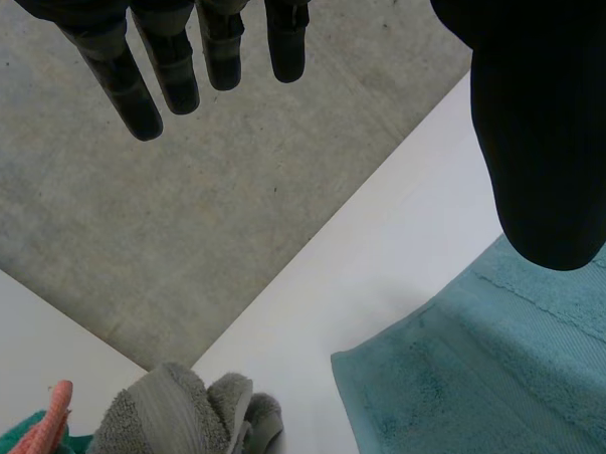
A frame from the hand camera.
closest between the crumpled grey cloth at (169,425) and the spot at pixel (182,253):
The crumpled grey cloth at (169,425)
the spot at pixel (152,200) depth estimate:
593 millimetres
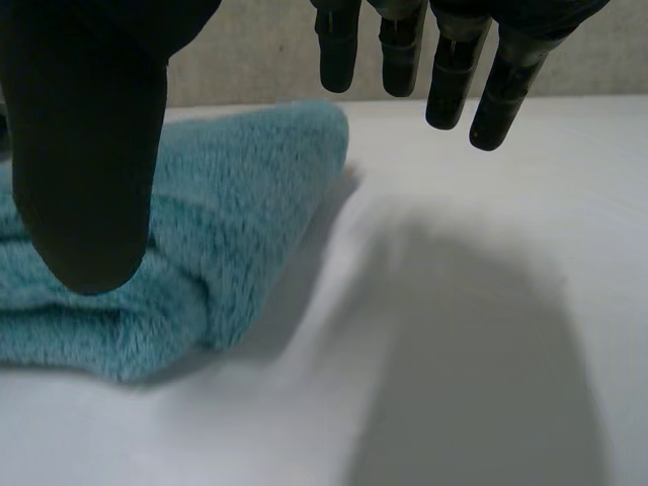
closest between the spot at pixel (515,346) and the spot at pixel (556,265):
The spot at pixel (515,346)
the spot at pixel (446,326) depth estimate:
280 millimetres
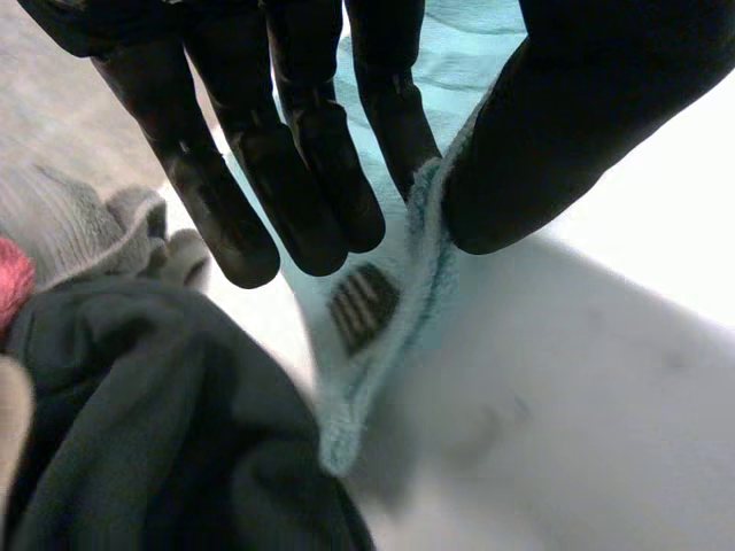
closest between the spot at pixel (123,257) and the spot at pixel (133,175):
The spot at pixel (123,257)
the spot at pixel (185,246) depth estimate:
325 millimetres
